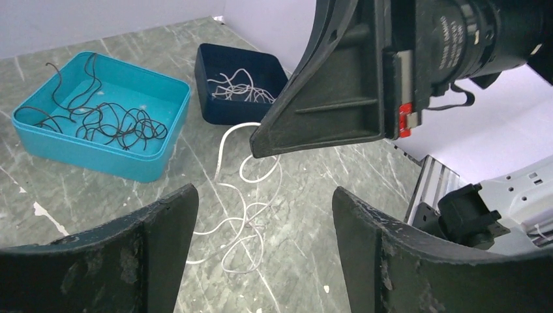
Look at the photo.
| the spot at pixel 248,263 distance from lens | 38.8 cm. |
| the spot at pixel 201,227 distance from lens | 39.7 cm. |
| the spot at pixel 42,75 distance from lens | 46.7 cm. |
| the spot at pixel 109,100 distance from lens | 48.0 cm. |
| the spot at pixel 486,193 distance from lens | 40.7 cm. |
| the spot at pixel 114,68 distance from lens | 47.9 cm. |
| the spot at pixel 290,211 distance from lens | 46.7 cm. |
